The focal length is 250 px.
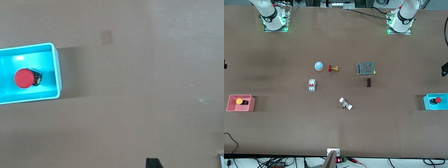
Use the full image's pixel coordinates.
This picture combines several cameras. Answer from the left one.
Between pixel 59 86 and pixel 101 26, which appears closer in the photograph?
pixel 59 86

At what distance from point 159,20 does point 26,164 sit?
0.440 meters

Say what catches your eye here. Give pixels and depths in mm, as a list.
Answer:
- button [24,78]: 460 mm

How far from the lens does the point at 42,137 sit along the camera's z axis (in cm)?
56.2

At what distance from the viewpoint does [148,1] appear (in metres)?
0.533

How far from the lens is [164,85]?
0.555 meters

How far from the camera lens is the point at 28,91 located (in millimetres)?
551

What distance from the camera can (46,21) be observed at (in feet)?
1.743

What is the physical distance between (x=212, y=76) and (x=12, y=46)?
1.447 ft

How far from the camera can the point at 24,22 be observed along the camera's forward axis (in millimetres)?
530

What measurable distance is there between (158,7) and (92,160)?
1.206ft

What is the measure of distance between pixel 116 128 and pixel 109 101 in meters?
0.063

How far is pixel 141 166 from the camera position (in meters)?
0.575

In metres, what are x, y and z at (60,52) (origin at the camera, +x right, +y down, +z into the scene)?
(-0.113, -0.070, 0.540)

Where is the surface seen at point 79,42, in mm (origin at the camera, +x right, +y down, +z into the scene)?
(-72, -90, 539)

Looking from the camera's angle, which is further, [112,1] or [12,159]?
[12,159]

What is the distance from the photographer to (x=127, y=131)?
56.5 cm

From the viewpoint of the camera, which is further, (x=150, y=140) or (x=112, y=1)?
(x=150, y=140)
